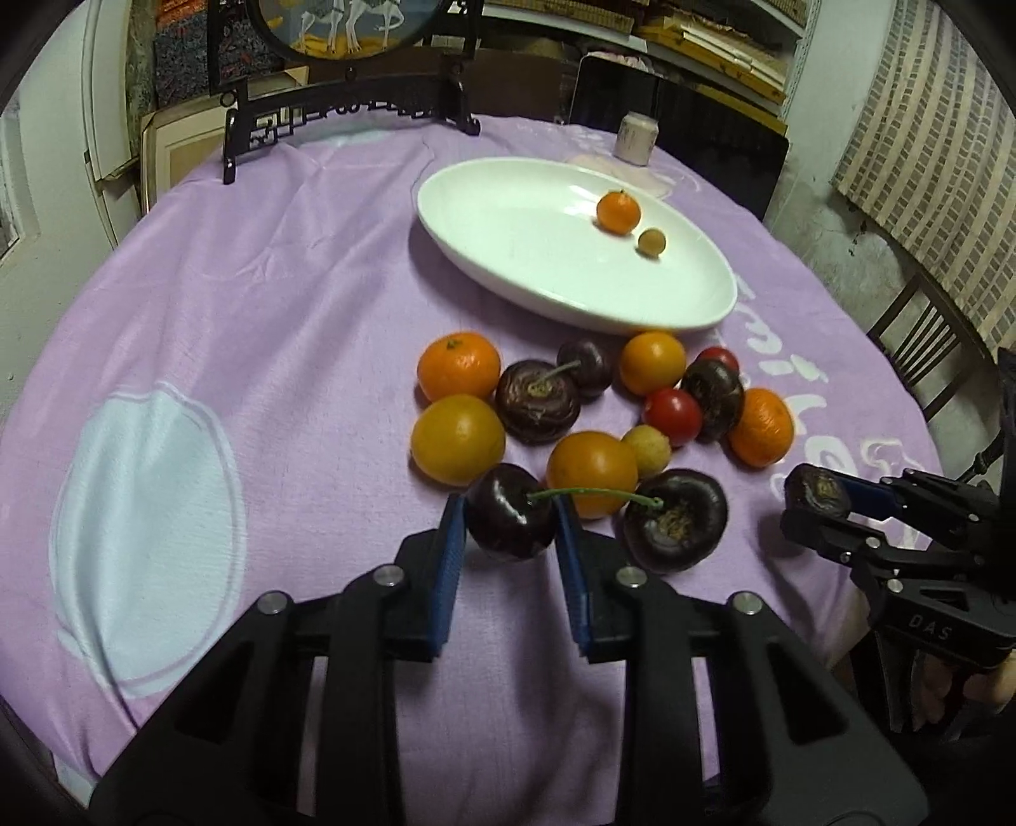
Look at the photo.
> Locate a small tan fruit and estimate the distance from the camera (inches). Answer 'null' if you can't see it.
x=653, y=243, 12 inches
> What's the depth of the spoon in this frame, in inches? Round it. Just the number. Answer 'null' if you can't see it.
null
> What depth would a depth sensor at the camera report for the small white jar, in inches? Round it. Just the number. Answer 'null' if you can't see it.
20
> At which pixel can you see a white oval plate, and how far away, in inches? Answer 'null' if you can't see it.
x=508, y=255, 10 inches
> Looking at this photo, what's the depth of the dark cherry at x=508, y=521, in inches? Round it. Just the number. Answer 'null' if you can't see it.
4
